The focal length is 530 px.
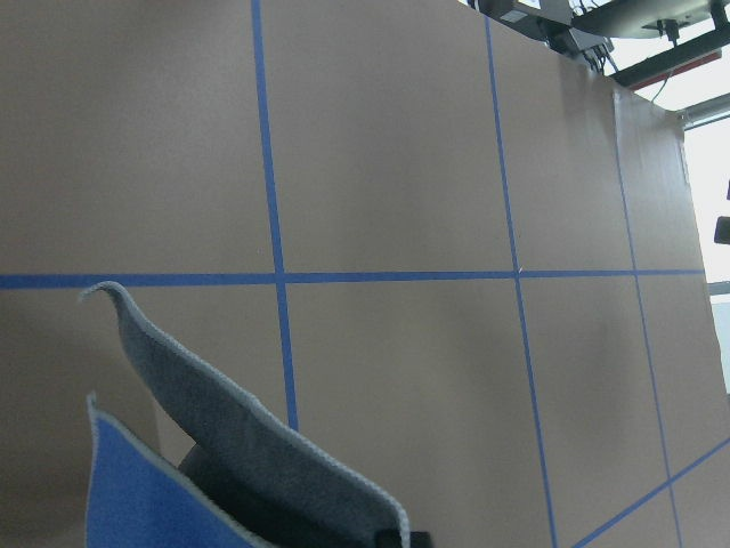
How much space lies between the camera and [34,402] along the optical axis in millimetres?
365

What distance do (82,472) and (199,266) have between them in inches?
7.00

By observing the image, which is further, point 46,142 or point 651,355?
point 651,355

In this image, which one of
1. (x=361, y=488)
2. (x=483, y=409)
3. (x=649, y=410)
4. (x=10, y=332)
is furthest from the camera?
(x=649, y=410)

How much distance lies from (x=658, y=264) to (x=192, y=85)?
100.3 cm

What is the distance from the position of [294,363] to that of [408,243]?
21.1 cm

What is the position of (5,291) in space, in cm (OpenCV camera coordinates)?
(-24.8, 1.0, 36.3)

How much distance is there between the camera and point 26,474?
0.356m

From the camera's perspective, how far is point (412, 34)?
2.254 feet

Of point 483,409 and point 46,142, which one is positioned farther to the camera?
point 483,409

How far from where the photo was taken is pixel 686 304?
1174 millimetres

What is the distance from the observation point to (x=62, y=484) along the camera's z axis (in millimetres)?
369

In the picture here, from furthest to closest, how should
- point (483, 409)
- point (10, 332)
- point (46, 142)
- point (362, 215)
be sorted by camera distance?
point (483, 409)
point (362, 215)
point (46, 142)
point (10, 332)

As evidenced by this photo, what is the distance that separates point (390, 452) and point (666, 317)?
0.801 m

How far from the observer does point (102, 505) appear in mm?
229

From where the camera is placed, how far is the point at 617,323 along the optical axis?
943mm

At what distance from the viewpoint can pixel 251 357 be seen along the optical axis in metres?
0.475

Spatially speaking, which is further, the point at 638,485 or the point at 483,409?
the point at 638,485

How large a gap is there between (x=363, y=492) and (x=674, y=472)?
41.89 inches

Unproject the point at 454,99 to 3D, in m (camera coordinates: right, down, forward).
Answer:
(0.122, -0.242, 0.726)

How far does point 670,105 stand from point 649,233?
43.7 centimetres

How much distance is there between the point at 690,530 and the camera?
102.0 centimetres

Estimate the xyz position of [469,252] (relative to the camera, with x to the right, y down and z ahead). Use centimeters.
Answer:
(13.7, -3.2, 70.0)
